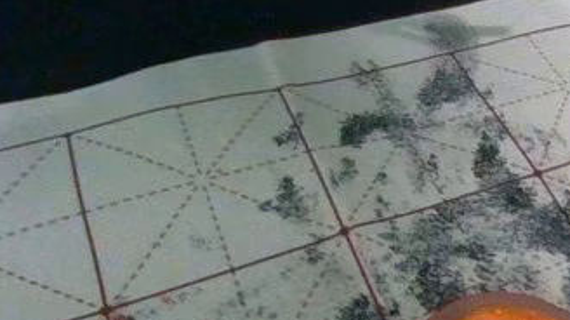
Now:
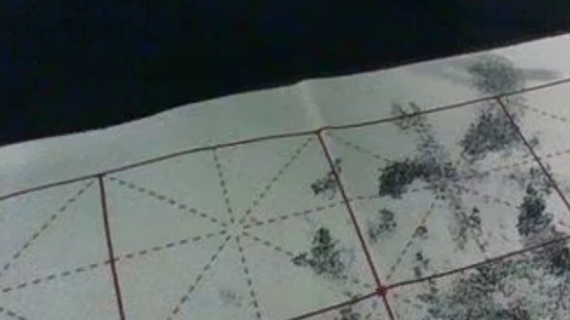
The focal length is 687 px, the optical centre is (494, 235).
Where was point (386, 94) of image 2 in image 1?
[345, 53]
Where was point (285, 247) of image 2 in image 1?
[251, 195]
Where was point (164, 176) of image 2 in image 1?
[130, 134]
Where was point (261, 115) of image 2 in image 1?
[223, 75]
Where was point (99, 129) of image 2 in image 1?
[64, 92]
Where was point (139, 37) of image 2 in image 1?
[99, 5]
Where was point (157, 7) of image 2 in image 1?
out of view
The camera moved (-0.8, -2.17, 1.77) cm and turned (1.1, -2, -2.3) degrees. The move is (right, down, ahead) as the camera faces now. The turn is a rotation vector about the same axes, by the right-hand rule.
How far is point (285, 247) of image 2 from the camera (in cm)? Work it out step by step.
Match in image 1: (251, 195)
Lens distortion: small
Corrected for the turn = (251, 195) rotated by (-1.1, 2, 2.3) degrees = (279, 199)
Shift in y = 199 - 247 = -48 px
Pixels from centre = 199 - 235 = -36 px
Depth = (focal length · move down - pixels from centre · move ahead) / shift = (687 · (-2.17) - (-36) · 1.77) / (-48) = (-1490.79 - (-63.72)) / (-48) = -1427.07 / (-48) = 29.7 cm
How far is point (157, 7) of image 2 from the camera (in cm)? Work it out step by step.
Match in image 1: out of view, so can't triangulate
Estimated depth ≈ 38.3 cm
